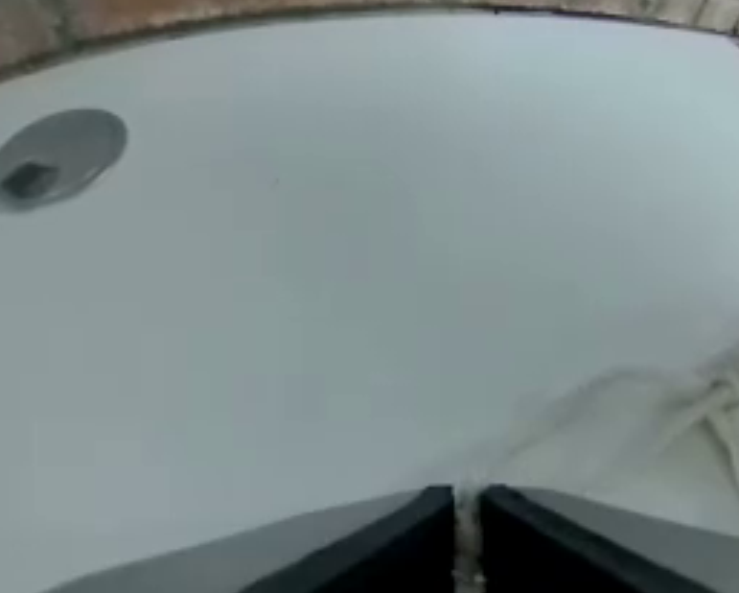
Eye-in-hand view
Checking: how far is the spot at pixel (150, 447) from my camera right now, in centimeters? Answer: 11.7
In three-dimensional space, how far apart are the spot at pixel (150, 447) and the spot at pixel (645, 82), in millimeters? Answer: 372
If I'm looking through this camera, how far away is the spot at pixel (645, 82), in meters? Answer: 0.267
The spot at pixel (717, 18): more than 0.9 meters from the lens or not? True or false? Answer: False.
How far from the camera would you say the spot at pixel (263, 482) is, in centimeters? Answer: 11.5
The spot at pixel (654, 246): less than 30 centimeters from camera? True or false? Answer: True.
